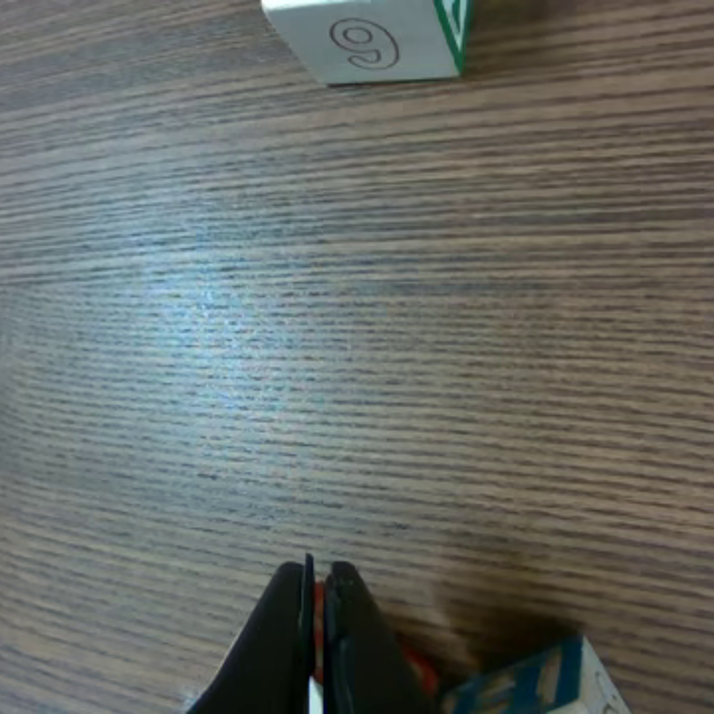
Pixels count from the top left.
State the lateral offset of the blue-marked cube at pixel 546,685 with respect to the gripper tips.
right 3.5 cm
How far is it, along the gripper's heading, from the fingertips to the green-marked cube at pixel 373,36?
5.7 cm
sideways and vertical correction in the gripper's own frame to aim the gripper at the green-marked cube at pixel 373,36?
right 1.0 cm, up 7.5 cm
